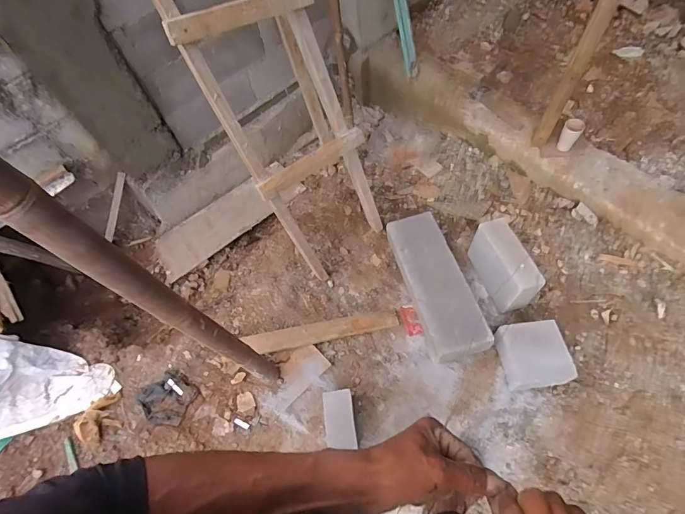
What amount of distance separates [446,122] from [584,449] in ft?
5.283

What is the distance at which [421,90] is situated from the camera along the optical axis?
217.7cm

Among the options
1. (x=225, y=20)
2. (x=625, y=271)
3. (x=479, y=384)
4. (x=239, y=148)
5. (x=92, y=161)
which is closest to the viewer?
(x=225, y=20)

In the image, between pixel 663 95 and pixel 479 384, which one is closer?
pixel 479 384

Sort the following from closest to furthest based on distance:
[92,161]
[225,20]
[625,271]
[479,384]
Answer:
1. [225,20]
2. [479,384]
3. [625,271]
4. [92,161]

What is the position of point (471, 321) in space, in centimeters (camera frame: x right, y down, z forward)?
(45.5, 22.7, 137.6)

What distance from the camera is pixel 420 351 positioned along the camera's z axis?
1.436 meters

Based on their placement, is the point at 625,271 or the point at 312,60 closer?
the point at 312,60

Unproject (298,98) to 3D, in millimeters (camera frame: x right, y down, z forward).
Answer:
(-261, -947, 2335)

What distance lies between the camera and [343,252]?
1.763 meters

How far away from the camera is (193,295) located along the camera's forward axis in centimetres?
193.7

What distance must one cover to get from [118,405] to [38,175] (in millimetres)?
1125

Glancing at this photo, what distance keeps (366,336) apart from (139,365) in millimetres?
905

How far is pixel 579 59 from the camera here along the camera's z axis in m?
1.491

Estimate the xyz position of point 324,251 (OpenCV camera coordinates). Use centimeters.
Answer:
(-8.1, -2.4, 178.1)

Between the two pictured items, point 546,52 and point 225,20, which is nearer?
point 225,20

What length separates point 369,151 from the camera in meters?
2.289

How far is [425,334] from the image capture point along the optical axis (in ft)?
4.770

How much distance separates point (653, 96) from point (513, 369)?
1.708 metres

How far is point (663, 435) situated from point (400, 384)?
0.861m

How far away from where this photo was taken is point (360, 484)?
0.347 metres

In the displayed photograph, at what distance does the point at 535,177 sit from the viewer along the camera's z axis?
1.854 metres

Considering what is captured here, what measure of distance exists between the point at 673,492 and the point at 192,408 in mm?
1583
